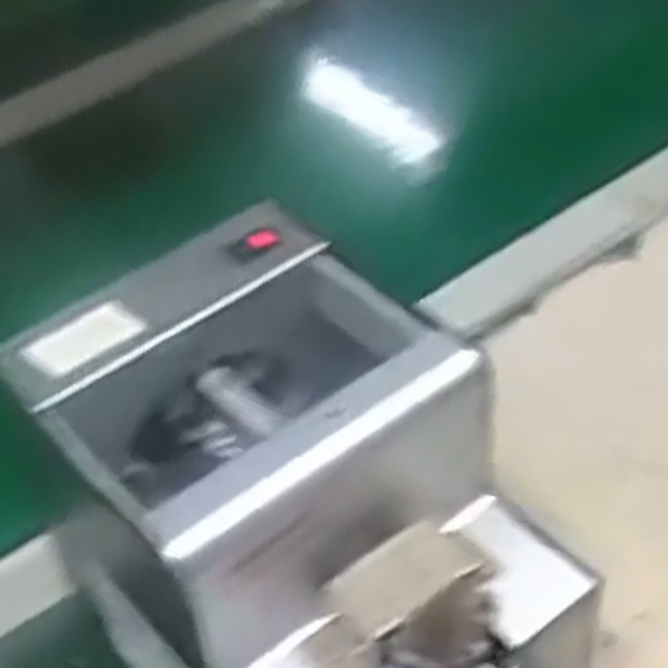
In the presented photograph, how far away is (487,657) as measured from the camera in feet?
1.25

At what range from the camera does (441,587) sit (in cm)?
37.3

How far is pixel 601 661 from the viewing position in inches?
18.27

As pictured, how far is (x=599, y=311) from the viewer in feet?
1.98

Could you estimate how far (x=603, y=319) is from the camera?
0.59 m

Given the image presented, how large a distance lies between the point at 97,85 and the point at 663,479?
0.49 m

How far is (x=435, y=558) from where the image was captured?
1.247 ft

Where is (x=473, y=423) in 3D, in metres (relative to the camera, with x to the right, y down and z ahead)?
(0.048, 0.031, 0.407)

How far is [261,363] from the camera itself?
44.6 centimetres

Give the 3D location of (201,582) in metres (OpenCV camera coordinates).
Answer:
(-0.039, 0.073, 0.347)

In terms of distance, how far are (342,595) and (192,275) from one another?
0.13 meters

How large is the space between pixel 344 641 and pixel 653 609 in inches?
6.41

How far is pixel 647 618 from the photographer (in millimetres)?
473

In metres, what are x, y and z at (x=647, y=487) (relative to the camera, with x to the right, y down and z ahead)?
(0.136, 0.067, 0.513)

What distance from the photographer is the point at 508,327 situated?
595 millimetres
